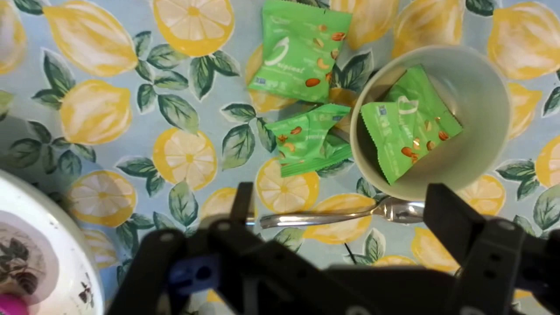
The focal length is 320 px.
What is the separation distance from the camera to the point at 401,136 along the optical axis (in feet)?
0.99

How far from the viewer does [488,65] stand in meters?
0.27

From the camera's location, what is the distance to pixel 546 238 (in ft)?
1.32

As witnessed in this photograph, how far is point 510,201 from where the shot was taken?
0.39m

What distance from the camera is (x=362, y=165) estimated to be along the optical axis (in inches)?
11.95

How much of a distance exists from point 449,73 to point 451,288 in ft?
0.94

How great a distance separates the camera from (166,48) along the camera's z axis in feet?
1.08

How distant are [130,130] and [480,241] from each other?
0.35 meters

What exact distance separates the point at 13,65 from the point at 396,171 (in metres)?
0.41

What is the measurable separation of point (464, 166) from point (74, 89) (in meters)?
0.42

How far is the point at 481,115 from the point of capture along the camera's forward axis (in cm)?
31.1

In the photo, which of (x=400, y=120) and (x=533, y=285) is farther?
(x=400, y=120)

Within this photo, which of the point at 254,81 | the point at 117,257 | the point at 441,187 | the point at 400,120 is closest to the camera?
the point at 441,187

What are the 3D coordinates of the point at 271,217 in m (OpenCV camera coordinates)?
(-0.011, 0.073, 0.394)

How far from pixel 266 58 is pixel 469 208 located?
23.5cm

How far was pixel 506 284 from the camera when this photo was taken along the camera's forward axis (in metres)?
0.08

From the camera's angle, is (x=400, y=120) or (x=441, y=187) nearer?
(x=441, y=187)

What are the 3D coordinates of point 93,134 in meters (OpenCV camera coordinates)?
(-0.211, -0.027, 0.362)

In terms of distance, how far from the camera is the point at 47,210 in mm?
319

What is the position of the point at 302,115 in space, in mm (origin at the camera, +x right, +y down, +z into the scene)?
(22, -43, 320)

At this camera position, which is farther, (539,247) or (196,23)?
(196,23)

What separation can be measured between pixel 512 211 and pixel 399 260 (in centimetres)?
14.8

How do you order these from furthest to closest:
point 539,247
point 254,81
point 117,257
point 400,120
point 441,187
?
point 117,257 → point 254,81 → point 400,120 → point 441,187 → point 539,247
